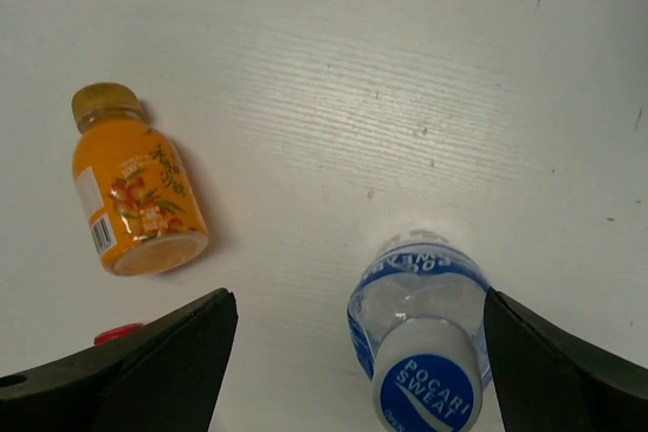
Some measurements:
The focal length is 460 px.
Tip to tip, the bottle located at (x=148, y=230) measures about 4.8 inches.
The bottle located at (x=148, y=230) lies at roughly 10.3 inches from the camera.
